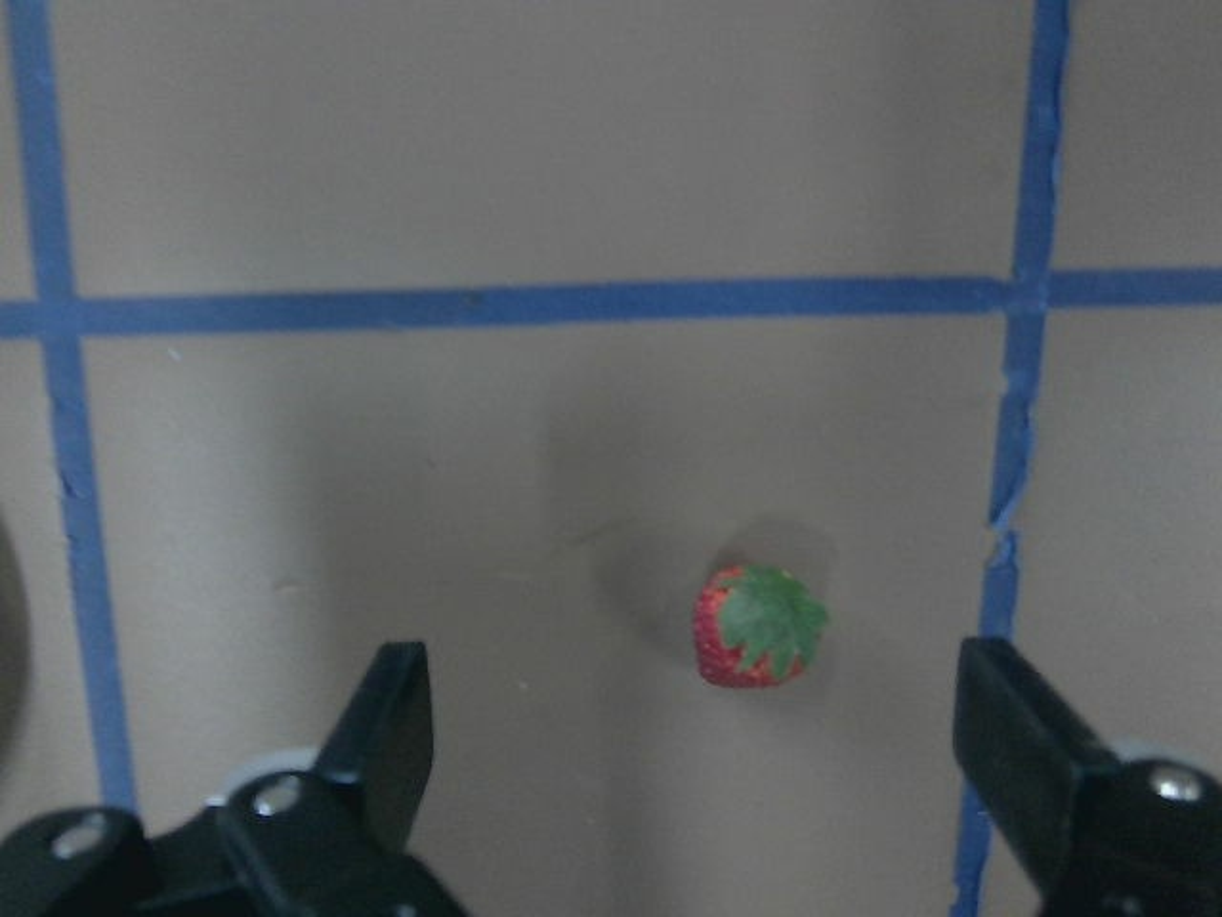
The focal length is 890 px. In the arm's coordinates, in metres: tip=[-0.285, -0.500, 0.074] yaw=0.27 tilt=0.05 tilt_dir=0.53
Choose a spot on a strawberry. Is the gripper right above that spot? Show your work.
Strawberry: at (757, 621)
Spot straight below the gripper: (662, 547)
Error right in the picture ~ 0.022 m
Error up in the picture ~ -0.012 m
Picture right, in the arm's axes = (cos(yaw), sin(yaw)) = (cos(0.27), sin(0.27)) = (0.964, 0.267)
Picture up, in the arm's axes = (-sin(yaw), cos(yaw)) = (-0.267, 0.964)
Move = error right * picture right + error up * picture up = 0.022 * (0.964, 0.267) + (-0.012) * (-0.267, 0.964) = (0.024, -0.006) m
Goal = tip + move = (-0.285, -0.500) + (0.024, -0.006) = (-0.261, -0.506) m
Length of the move = sqrt(0.024**2 + (-0.006)**2) = 0.025 m
Lined up (within 0.02 m)? 0.025 >= 0.02, so no
